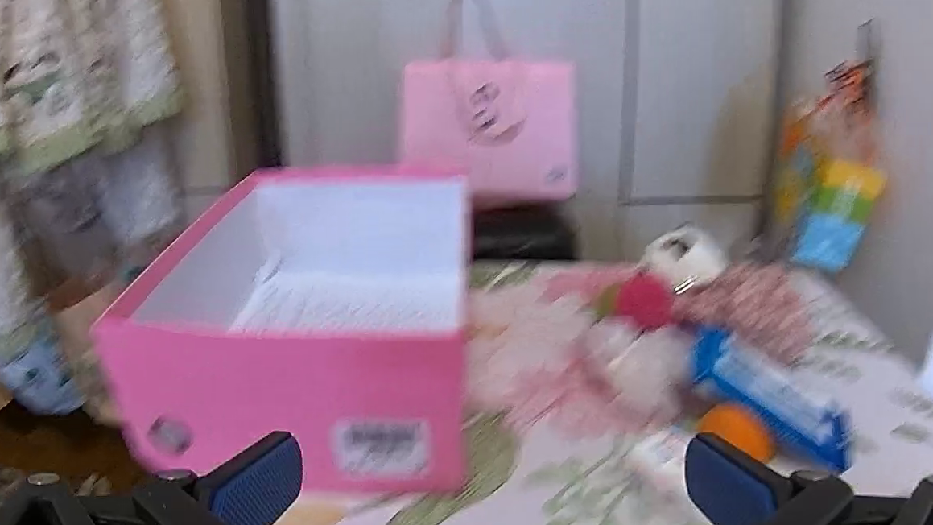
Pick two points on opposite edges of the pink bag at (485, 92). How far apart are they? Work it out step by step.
Actual span ~ 31.3 cm
Endpoints: (402, 92), (574, 92)
Span in pixels = 574 - 402 = 172 px
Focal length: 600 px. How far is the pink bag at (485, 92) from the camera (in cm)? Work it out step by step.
Depth = focal length * actual span / span in pixels = 600 * 31.3 / 172 = 109.2 cm
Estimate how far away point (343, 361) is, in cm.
28.0
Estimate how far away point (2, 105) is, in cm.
66.4
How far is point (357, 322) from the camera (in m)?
0.496
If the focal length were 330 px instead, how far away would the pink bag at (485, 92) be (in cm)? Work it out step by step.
Depth = focal length * actual span / span in pixels = 330 * 31.3 / 172 = 60.1 cm
